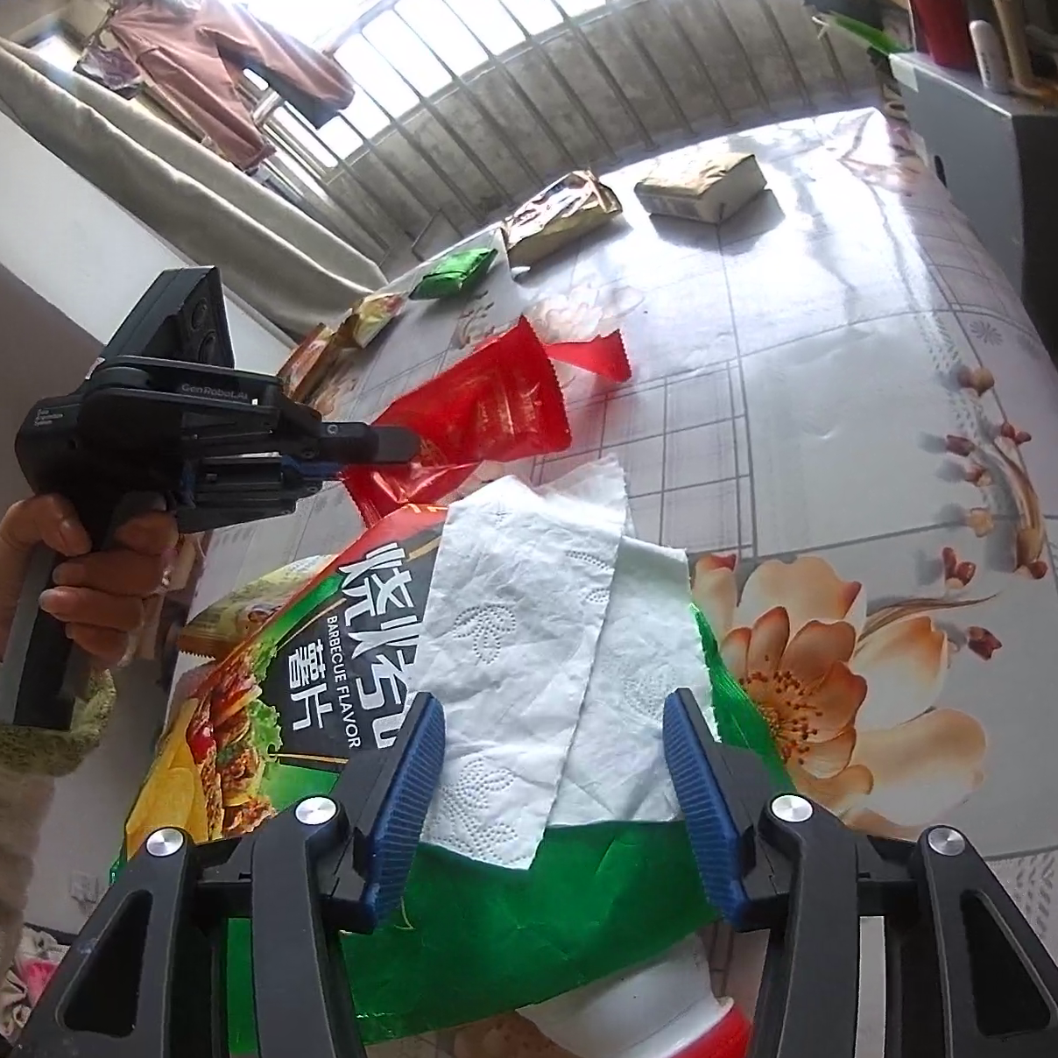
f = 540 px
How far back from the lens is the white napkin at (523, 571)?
14 centimetres
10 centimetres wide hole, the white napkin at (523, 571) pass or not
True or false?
true
